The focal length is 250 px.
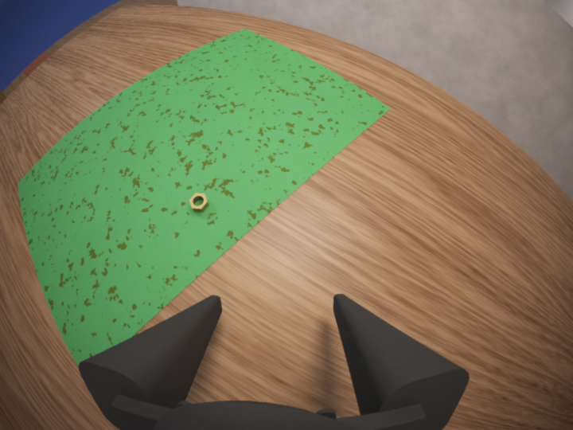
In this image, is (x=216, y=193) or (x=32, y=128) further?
(x=32, y=128)

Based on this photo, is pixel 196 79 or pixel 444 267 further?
pixel 196 79

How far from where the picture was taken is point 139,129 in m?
0.22

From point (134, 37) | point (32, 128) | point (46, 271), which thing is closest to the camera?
point (46, 271)

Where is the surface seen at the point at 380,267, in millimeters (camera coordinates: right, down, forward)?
(71, 39, 178)

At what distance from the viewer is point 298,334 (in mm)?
156

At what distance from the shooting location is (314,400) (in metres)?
0.14

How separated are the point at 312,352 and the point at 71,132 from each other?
34.6cm

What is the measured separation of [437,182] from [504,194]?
0.11 metres

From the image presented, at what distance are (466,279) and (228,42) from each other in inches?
15.71

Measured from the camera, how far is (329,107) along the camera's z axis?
0.24 m

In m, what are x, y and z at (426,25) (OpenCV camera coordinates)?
(0.273, -0.368, 0.340)

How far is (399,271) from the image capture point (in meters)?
0.18

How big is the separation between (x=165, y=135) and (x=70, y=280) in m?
0.16

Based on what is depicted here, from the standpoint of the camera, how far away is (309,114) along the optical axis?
235 millimetres

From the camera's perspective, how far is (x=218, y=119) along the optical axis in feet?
0.74

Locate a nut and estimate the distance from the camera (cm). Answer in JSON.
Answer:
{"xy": [196, 198], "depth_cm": 18.7}

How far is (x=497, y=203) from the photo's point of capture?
211 millimetres
